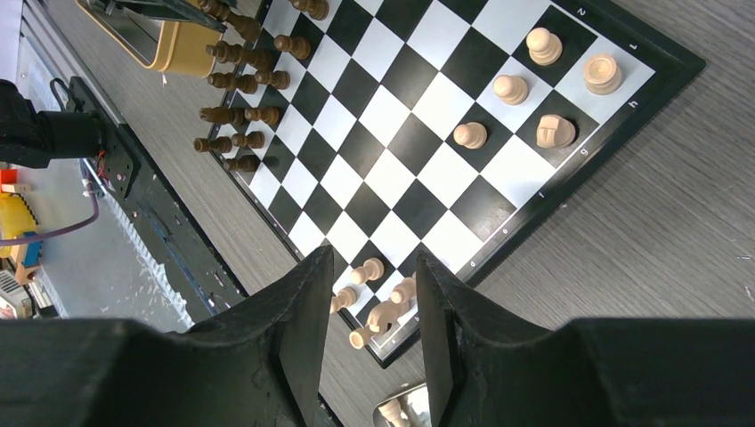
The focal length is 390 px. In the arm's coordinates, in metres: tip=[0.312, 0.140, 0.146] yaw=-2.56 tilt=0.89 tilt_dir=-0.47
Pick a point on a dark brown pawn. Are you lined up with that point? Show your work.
Dark brown pawn: pixel (295, 44)
Spot straight below the gripper: (472, 218)
Offset right in the image ≈ -0.138 m
Offset up in the image ≈ 0.124 m
Image right, in the arm's axes = (cos(yaw), sin(yaw)) = (cos(-2.56), sin(-2.56)) = (-0.836, -0.549)
Image up, in the arm's axes = (-sin(yaw), cos(yaw)) = (0.549, -0.836)
Move = offset right × image right + offset up × image up = -0.138 × (-0.836, -0.549) + 0.124 × (0.549, -0.836) = (0.183, -0.028) m
Target = tip + move = (0.312, 0.140) + (0.183, -0.028) = (0.495, 0.112) m
Length of the move = √(0.183² + (-0.028)²) = 0.185 m
Lined up (within 0.02 m)? 0.185 ≥ 0.02, so no
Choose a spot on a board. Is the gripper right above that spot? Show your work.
Board: pixel (365, 184)
Spot straight below the gripper: (472, 218)
Offset right in the image ≈ -0.085 m
Offset up in the image ≈ 0.019 m
Image right, in the arm's axes = (cos(yaw), sin(yaw)) = (cos(-2.56), sin(-2.56)) = (-0.836, -0.549)
Image up, in the arm's axes = (-sin(yaw), cos(yaw)) = (0.549, -0.836)
Move = offset right × image right + offset up × image up = -0.085 × (-0.836, -0.549) + 0.019 × (0.549, -0.836) = (0.081, 0.031) m
Target = tip + move = (0.312, 0.140) + (0.081, 0.031) = (0.393, 0.171) m
Length of the move = √(0.081² + 0.031²) = 0.087 m
Lined up (within 0.02 m)? 0.087 ≥ 0.02, so no
